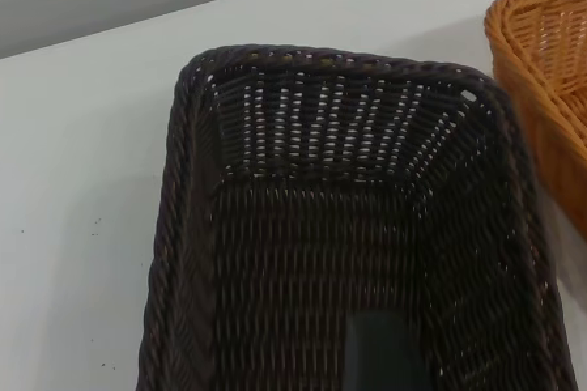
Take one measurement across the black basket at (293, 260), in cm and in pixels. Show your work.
True size ≈ 20.3 cm
Edge pixels: (150, 270), (552, 270)
Size in the image = 552 - 150 = 402 px
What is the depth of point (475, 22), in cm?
65.0
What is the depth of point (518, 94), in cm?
52.6
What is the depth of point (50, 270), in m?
0.502
